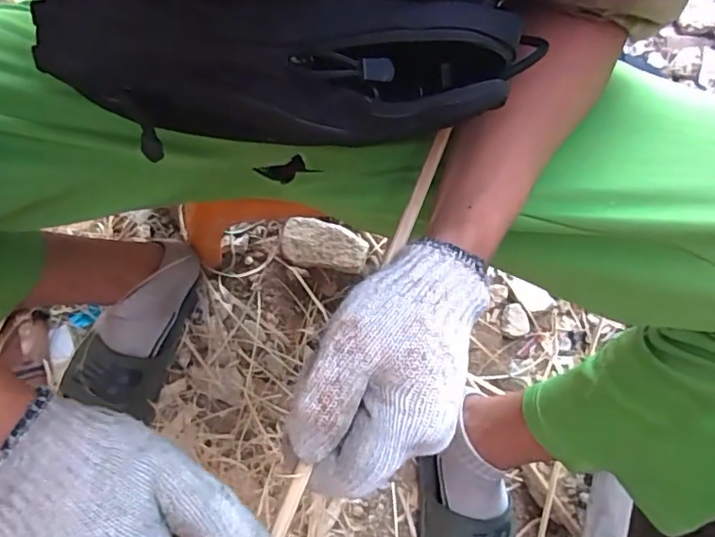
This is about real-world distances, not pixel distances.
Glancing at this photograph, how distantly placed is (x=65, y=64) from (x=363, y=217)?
26.7 cm

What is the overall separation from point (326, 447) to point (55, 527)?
12.9 centimetres

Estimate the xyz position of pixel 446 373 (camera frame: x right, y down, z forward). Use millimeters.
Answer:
(44, 53, 286)

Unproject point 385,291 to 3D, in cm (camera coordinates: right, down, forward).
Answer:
(1.4, 1.2, 29.6)

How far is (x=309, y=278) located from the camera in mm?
772

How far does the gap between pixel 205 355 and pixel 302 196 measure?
0.314 m

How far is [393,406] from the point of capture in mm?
281

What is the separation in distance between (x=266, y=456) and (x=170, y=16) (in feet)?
1.828

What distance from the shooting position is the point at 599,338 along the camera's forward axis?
81.5cm

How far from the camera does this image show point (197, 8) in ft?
0.794

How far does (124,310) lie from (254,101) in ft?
1.392

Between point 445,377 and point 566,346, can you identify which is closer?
point 445,377

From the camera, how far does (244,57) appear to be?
253 millimetres

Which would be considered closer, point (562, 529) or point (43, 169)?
point (43, 169)

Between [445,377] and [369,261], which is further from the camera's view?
[369,261]

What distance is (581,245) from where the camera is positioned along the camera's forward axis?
0.391 m

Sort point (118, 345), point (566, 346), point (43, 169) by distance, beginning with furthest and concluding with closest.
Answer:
point (566, 346), point (118, 345), point (43, 169)

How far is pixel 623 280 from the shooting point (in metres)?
0.381

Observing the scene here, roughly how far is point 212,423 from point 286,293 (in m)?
0.195

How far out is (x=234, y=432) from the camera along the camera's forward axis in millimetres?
672

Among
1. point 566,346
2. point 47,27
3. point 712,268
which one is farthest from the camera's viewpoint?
point 566,346

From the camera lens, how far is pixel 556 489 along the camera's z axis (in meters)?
0.731

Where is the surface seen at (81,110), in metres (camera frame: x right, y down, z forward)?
(-0.219, -0.125, 0.418)
